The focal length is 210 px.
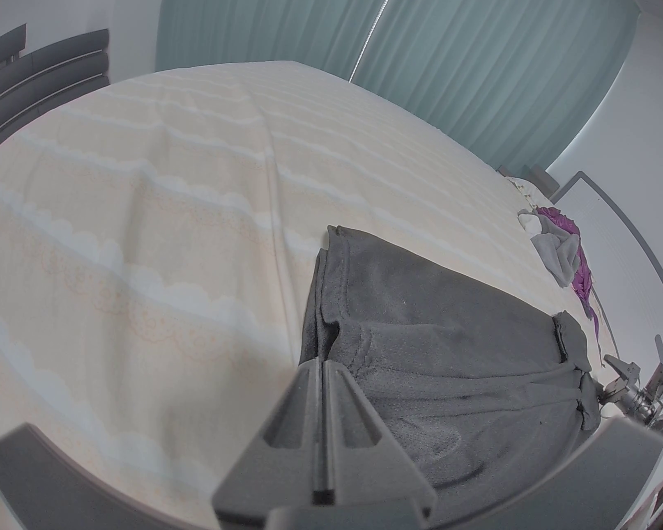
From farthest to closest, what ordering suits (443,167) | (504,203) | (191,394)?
(504,203) > (443,167) > (191,394)

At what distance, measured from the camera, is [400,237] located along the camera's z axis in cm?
20.4

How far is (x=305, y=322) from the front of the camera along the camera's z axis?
0.115 m

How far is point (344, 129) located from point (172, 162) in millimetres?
291

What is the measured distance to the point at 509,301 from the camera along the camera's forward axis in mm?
214

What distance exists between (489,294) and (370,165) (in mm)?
222

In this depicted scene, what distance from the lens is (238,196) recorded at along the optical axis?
0.492 ft

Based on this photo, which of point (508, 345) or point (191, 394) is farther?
point (508, 345)

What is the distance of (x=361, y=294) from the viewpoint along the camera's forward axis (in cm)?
13.8

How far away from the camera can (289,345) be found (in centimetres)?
10.7

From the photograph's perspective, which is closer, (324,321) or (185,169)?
(324,321)

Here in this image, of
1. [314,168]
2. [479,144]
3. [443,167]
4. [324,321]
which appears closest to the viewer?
[324,321]

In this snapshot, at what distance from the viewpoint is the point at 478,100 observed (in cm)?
103.0

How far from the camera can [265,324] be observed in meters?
0.107

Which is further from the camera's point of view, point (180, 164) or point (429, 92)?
point (429, 92)

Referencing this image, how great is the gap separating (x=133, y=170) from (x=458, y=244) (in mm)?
349

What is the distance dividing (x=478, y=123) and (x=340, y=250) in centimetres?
174.1

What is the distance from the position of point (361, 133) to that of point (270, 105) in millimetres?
170

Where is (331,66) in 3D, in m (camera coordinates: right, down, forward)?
(0.011, -1.267, 1.043)

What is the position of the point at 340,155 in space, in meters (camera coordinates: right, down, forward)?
(0.013, -0.143, 0.259)

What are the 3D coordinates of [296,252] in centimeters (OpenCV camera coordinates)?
(-2.4, -0.9, 14.4)

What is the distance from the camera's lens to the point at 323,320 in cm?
11.5

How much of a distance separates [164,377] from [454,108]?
5.793ft
